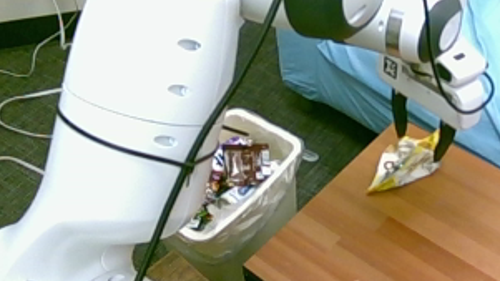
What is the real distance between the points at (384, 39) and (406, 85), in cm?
20.0
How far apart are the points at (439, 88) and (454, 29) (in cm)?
13.5
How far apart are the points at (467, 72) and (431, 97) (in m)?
0.089
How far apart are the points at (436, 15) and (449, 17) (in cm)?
2.2
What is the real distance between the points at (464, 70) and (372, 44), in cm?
14.9
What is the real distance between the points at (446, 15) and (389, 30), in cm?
7.4
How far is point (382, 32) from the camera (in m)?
0.841
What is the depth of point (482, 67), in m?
0.939
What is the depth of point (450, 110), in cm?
97.1
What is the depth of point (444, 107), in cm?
98.0
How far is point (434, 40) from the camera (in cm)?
82.7
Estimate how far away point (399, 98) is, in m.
1.077
